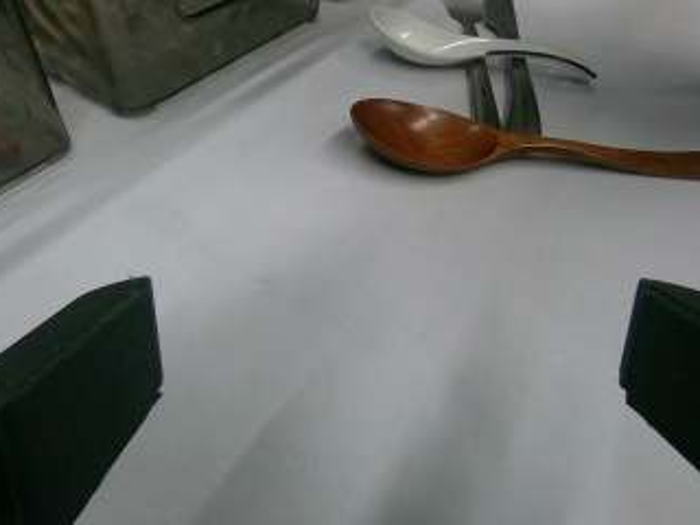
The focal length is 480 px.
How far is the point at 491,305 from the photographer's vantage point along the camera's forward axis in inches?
6.47

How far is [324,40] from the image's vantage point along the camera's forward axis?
10.70 inches

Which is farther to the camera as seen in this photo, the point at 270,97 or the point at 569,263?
the point at 270,97

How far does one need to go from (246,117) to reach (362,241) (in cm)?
8.8

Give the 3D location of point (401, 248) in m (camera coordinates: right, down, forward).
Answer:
(0.019, -0.005, 0.176)

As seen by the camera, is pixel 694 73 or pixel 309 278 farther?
pixel 694 73

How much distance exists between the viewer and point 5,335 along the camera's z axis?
135 mm

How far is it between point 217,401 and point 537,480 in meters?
0.090

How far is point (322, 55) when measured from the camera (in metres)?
0.259

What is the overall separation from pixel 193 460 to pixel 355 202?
4.31 inches

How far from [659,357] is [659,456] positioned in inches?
3.22

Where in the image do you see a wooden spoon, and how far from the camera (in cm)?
(432, 136), 20.1 cm

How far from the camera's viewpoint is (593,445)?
13.7 centimetres

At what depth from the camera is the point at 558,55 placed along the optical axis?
0.264m

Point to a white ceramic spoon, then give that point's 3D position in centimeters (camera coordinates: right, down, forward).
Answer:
(425,42), at (4.1, -11.9, 25.6)

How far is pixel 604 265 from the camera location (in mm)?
184

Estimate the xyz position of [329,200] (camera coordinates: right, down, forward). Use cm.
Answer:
(-0.8, -2.5, 18.8)

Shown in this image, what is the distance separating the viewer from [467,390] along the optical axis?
0.143 metres
